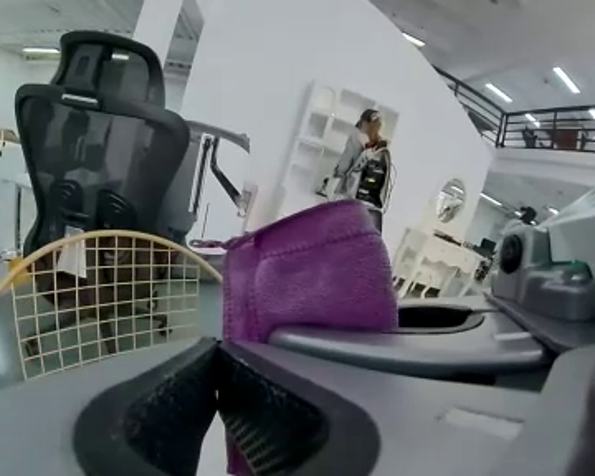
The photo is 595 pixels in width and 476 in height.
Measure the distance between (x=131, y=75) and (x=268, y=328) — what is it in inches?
23.87

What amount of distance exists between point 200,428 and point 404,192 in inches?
126.04

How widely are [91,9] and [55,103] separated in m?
3.77

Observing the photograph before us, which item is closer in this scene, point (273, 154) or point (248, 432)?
point (248, 432)

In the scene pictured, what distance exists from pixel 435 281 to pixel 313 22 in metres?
3.43

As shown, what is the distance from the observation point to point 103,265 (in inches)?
22.42

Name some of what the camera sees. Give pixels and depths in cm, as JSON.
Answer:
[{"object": "cloth", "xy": [318, 271], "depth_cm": 11.5}, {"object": "black office chair", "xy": [101, 159], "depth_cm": 47.3}]

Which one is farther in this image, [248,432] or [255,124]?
[255,124]

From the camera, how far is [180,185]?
132.6 cm

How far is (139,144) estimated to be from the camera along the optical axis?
0.47 m

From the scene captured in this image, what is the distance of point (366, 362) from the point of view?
0.08 metres

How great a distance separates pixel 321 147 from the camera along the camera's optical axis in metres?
2.64

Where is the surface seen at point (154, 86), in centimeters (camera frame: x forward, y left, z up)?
(45.8, 31.4, 36.3)

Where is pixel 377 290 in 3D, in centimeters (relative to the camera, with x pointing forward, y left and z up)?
(11.0, -3.5, -2.2)

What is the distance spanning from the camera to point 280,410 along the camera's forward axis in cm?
7.4

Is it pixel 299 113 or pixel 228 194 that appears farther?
pixel 299 113

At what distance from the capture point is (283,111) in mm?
2472

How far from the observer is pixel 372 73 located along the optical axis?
2.49 metres
